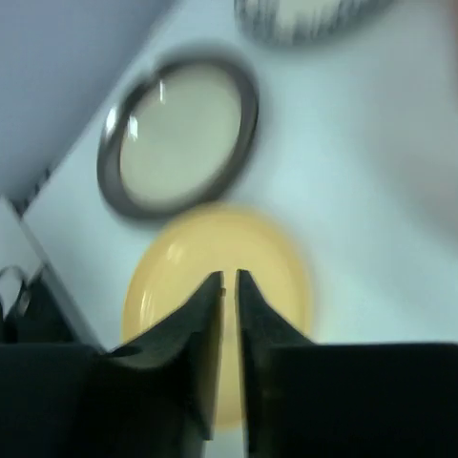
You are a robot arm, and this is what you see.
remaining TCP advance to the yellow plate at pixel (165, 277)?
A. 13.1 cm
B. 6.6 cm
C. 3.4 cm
A
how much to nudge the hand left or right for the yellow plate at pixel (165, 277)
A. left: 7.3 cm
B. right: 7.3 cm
A
